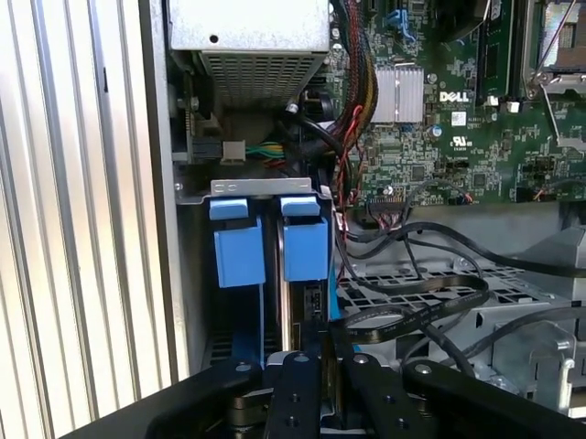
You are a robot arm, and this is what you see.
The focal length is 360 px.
camera proximity the point at column 554, row 86 vs the case wall at column 159, row 183	case wall at column 159, row 183
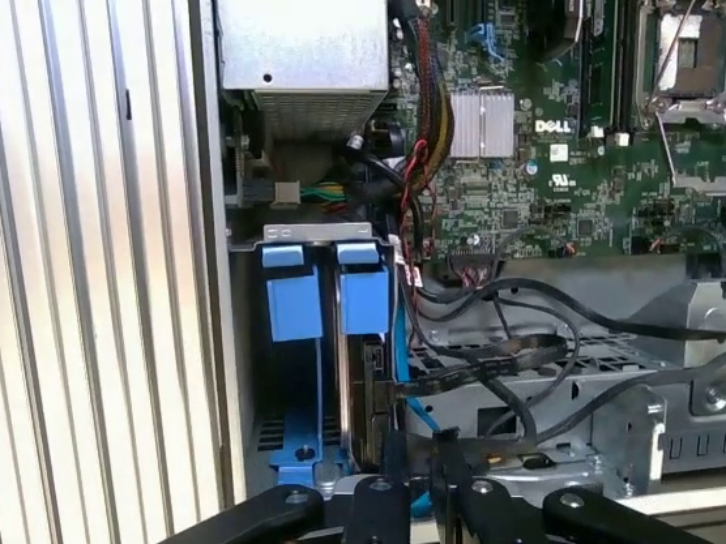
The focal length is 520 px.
camera proximity the point at column 331, row 45 vs the motherboard at column 586, row 170	point at column 331, row 45
